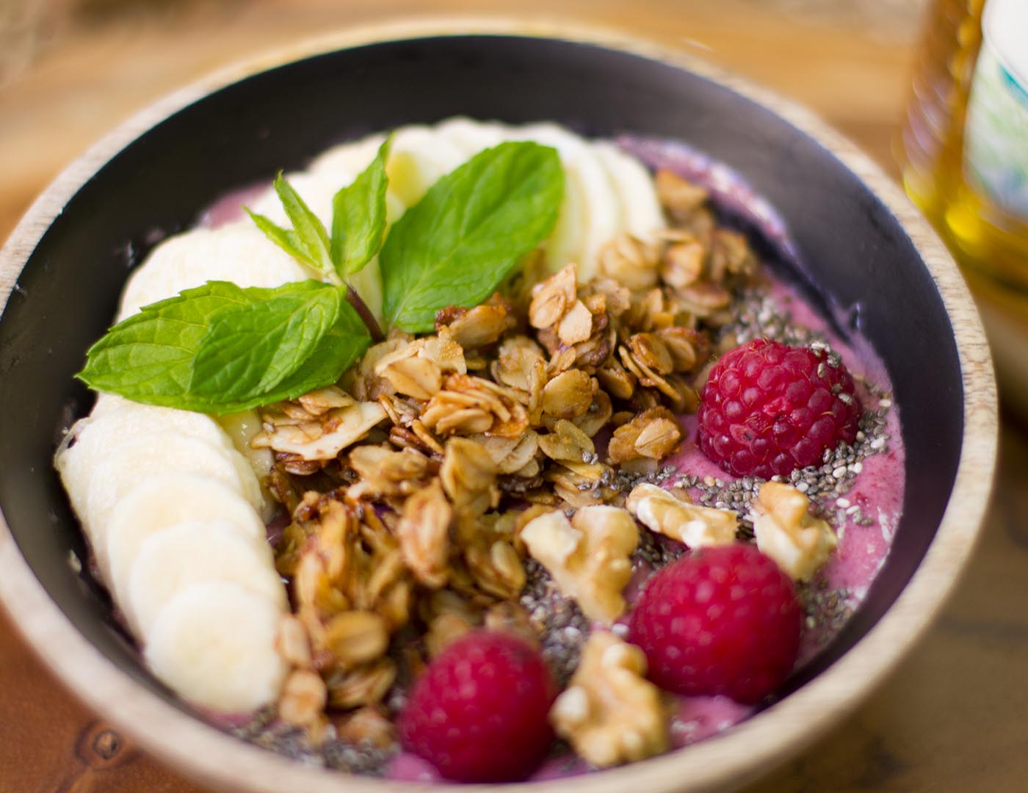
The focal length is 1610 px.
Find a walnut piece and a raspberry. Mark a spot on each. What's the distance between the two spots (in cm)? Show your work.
Walnut piece: at (611, 705), depth ≈ 20.0 cm
Raspberry: at (719, 624), depth ≈ 20.0 cm
Gap across the image ≈ 1.7 cm
Depth gap = 20.0 − 20.0 = 0.0 cm
Total distance = √(gap across the image² + depth gap²) = √(1.7² + 0.0²) = 1.7 cm
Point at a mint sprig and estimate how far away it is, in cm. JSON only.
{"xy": [323, 316], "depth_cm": 22.9}
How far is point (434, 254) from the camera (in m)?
0.249
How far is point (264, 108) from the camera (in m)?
0.280
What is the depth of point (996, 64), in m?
0.262
